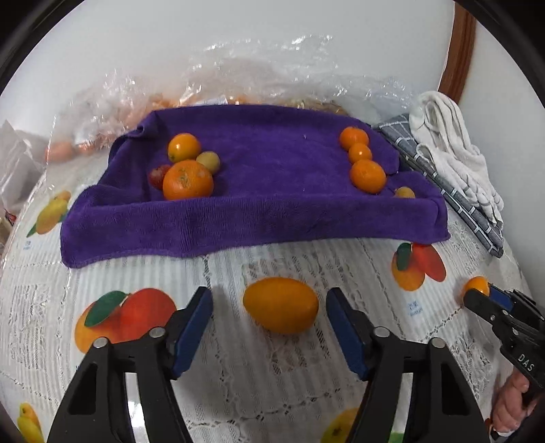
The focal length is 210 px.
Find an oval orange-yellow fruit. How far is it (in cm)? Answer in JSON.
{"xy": [282, 305], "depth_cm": 10.0}
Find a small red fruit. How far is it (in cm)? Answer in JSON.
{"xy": [156, 177], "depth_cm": 15.7}
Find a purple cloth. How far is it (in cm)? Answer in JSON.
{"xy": [282, 185], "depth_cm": 19.2}
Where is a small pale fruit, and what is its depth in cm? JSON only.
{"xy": [208, 159], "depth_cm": 17.4}
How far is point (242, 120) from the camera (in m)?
0.257
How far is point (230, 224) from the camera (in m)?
0.130
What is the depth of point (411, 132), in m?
0.305
